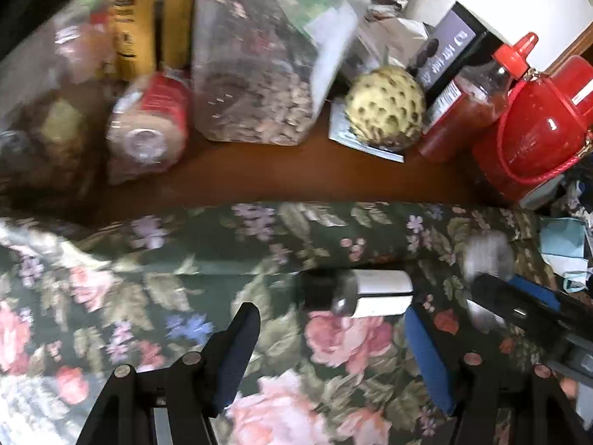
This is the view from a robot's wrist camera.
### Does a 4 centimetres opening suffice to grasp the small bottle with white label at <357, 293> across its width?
Yes.

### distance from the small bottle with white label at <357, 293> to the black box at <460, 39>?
24.6 centimetres.

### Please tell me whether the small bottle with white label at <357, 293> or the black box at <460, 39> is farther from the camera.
The black box.

